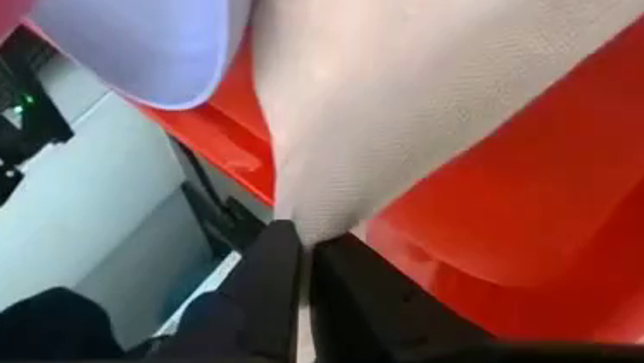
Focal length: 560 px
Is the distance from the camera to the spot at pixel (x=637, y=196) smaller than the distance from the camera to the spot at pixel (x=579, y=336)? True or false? true
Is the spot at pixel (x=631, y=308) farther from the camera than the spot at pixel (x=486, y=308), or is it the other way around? the spot at pixel (x=486, y=308)
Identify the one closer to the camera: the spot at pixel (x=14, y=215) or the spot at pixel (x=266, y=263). the spot at pixel (x=266, y=263)
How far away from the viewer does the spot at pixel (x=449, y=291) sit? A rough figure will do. 9 inches
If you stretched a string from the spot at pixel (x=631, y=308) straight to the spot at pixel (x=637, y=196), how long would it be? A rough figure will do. 1 inch
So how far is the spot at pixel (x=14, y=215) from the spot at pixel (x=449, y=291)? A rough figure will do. 105 inches
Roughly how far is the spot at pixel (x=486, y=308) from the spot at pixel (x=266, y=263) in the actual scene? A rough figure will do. 6 inches
